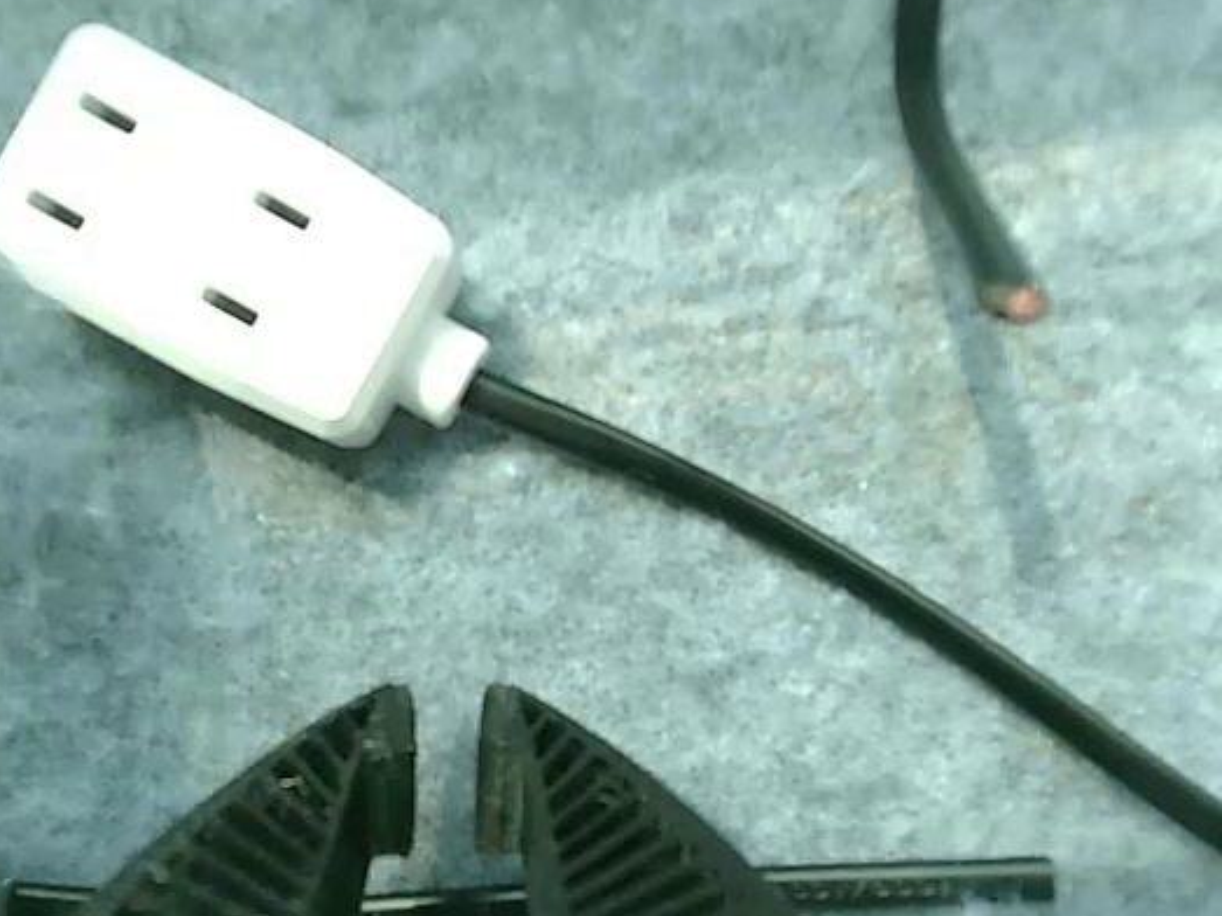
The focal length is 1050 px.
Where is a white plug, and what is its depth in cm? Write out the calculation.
Pixel: (181, 218)
Endpoints: (17, 129), (471, 376)
Span in pixels = √((471 − 17)² + (376 − 129)²) = 517 px
Real span ≈ 5.7 cm
Depth = focal length × real span / span in pixels = 1050 × 5.7 / 517 = 11.6 cm
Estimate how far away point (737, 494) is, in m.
0.127
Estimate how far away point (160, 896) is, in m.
0.088
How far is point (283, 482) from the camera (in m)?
0.134
